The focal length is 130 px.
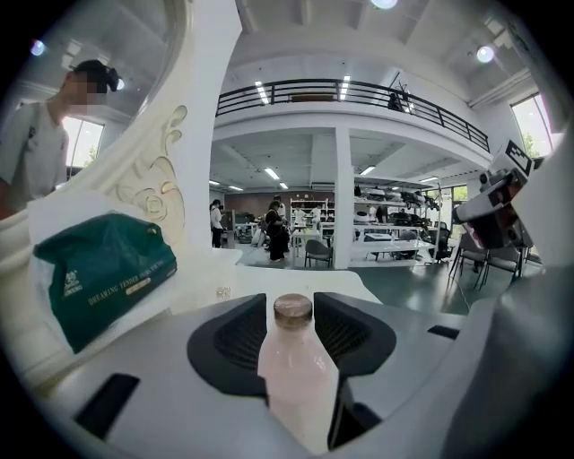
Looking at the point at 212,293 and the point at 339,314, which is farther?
the point at 212,293

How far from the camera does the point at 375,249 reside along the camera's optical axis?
2347 millimetres

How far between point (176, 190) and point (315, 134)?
259.1 centimetres

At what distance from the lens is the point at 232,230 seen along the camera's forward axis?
10.837 feet

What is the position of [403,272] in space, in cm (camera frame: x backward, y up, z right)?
(-199.6, -81.7, 213.0)

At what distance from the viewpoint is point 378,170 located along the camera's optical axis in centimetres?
341.6

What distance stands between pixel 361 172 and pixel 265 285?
171.12 inches

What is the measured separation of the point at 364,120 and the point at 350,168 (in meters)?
0.913

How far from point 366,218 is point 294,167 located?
269.0 centimetres

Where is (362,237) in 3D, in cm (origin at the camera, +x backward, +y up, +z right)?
(-310.8, -20.3, 185.6)

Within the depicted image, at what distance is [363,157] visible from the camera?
121.18 inches

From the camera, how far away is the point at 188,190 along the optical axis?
27.8 cm

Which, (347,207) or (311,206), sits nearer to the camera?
(347,207)

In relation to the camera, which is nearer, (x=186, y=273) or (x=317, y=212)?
(x=186, y=273)

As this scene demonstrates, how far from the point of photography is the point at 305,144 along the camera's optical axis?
8.532 ft

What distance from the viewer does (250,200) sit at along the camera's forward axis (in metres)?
4.457

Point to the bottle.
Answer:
[295, 371]

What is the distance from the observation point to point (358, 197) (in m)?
2.169
